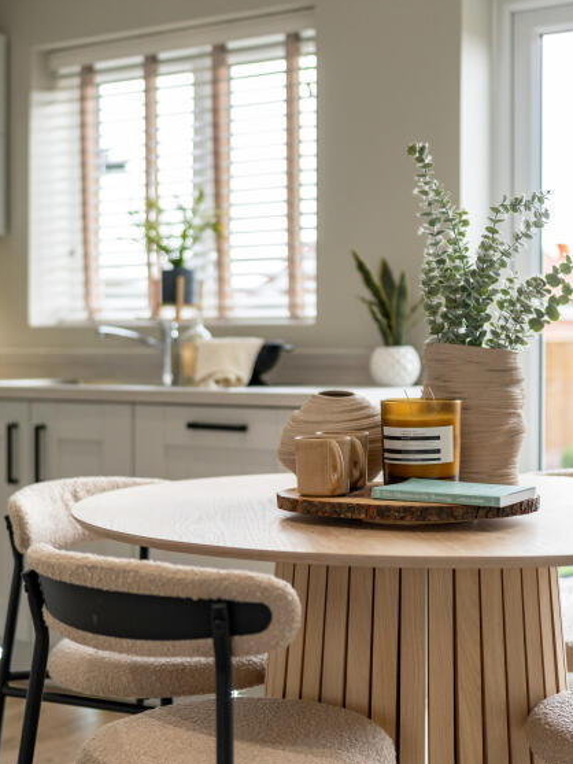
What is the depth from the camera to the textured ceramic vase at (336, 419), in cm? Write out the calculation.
Edge pixels: (280, 437), (382, 437)
Actual span across the line of sight ≈ 16.5 cm
Span in pixels = 382 - 280 = 102 px
Focal length ≈ 1360 px
Depth = focal length · actual span / span in pixels = 1360 · 16.5 / 102 = 220.0 cm
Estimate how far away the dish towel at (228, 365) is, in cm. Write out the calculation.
Edge pixels: (196, 345), (263, 345)
Actual span across the line of sight ≈ 19.7 cm
Span in pixels = 263 - 196 = 67 px
Depth = focal length · actual span / span in pixels = 1360 · 19.7 / 67 = 399.9 cm
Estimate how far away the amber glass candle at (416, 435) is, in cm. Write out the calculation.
Edge pixels: (420, 397), (420, 478)
Actual span across the line of sight ≈ 13.8 cm
Span in pixels = 478 - 397 = 81 px
Depth = focal length · actual span / span in pixels = 1360 · 13.8 / 81 = 231.7 cm
